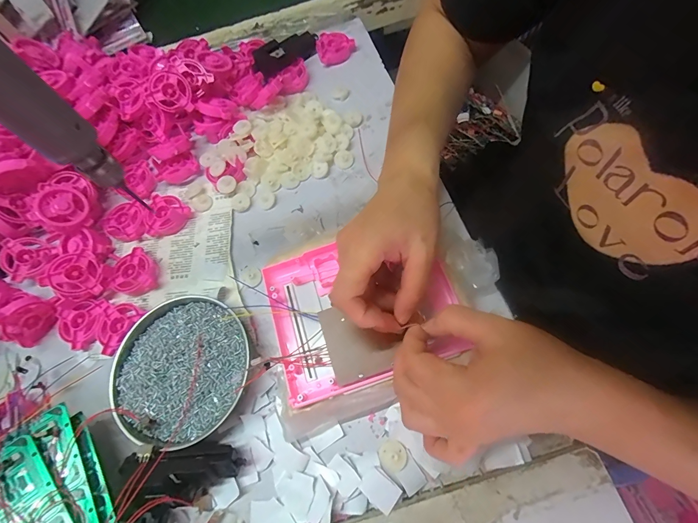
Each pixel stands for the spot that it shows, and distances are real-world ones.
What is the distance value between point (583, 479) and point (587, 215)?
0.20 m

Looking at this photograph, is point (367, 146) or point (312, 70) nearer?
point (367, 146)

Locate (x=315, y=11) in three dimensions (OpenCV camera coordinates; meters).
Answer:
(-0.050, -0.378, 0.514)

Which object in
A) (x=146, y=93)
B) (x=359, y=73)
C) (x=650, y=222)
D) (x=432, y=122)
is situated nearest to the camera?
(x=650, y=222)

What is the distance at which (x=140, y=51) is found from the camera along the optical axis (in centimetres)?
48.4

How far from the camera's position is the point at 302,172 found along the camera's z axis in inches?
16.36

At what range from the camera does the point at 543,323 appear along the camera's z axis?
37.6 cm

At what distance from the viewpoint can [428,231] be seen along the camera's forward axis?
250 mm

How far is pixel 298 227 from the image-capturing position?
39.0 cm

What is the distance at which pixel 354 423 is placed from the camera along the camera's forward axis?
0.31 m

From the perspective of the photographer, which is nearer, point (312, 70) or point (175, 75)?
point (175, 75)

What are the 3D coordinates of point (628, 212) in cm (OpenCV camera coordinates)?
(18.1, -3.1, 22.0)

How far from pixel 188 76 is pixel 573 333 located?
54.9 cm

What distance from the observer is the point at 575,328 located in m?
0.36

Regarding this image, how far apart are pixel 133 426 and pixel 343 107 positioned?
16.73 inches

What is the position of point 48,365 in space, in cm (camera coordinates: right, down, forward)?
(-32.2, 11.2, 36.5)

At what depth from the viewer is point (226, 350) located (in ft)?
1.10

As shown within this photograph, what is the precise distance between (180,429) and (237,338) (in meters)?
0.09

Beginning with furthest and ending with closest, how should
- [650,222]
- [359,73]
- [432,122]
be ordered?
1. [359,73]
2. [432,122]
3. [650,222]

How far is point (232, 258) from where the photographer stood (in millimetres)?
382

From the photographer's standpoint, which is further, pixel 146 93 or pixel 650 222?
pixel 146 93

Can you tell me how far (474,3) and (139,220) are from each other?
421 mm

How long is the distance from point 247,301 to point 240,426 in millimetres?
122
